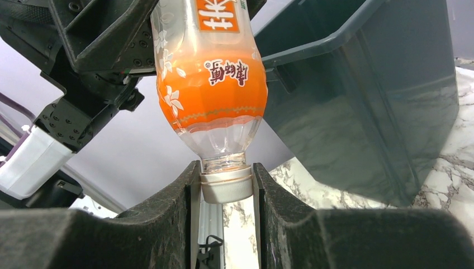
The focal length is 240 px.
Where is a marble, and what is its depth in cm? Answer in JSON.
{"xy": [446, 193], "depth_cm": 39.4}
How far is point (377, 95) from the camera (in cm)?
29.1
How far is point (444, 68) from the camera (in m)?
0.39
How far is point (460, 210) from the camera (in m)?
0.37
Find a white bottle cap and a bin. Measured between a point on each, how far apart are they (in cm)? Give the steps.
White bottle cap: pixel (226, 186), depth: about 12.7 cm
Bin: pixel (361, 112), depth: about 29.9 cm
Difference across the image: about 16.8 cm
Depth difference = 29.9 - 12.7 = 17.2 cm
Straight-line distance = sqrt(difference across the image^2 + depth difference^2) = sqrt(16.8^2 + 17.2^2) = 24.0 cm
